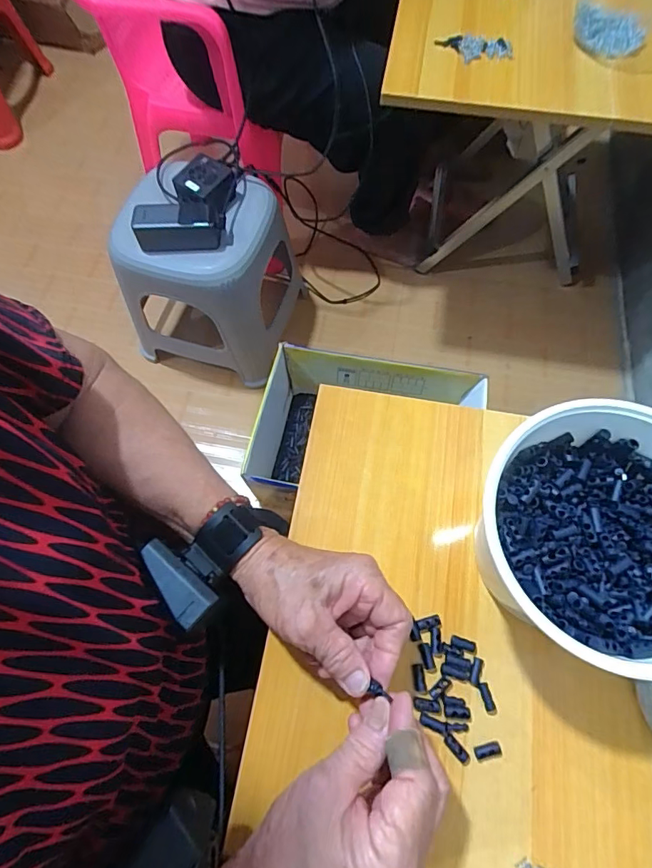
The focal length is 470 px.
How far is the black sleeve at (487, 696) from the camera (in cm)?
35.1
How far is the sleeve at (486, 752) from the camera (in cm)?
33.8
